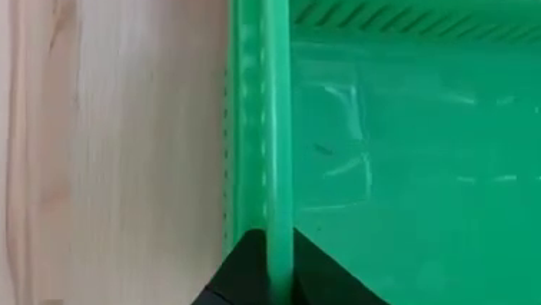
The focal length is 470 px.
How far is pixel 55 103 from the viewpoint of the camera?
289 mm

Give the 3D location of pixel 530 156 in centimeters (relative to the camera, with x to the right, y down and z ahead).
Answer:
(13.5, 0.3, 26.2)

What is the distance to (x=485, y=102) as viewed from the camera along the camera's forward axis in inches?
9.97

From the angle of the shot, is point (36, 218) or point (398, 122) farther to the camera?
point (36, 218)

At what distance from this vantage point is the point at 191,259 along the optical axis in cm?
33.1

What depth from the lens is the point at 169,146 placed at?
32.2 centimetres

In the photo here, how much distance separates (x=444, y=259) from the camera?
0.792ft

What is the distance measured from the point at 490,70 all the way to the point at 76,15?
247 mm

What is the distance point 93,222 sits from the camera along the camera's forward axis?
301 mm

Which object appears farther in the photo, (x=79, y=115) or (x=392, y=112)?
(x=79, y=115)

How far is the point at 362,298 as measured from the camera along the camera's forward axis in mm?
72

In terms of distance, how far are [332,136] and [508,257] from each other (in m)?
0.118

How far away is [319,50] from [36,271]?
226mm

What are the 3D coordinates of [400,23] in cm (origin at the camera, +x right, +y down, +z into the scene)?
(5.9, -6.0, 22.6)

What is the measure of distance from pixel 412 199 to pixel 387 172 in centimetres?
2.0

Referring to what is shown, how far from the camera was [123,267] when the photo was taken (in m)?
0.311

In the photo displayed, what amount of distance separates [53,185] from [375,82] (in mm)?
209

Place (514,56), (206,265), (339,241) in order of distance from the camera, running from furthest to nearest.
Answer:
1. (206,265)
2. (514,56)
3. (339,241)

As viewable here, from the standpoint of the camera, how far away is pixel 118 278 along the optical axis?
30.9cm

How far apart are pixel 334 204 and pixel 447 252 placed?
0.221ft

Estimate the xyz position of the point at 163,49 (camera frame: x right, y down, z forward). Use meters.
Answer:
(-0.075, -0.072, 0.319)

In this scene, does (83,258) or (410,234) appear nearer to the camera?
(410,234)

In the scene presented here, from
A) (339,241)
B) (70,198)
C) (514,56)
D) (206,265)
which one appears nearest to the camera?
(339,241)
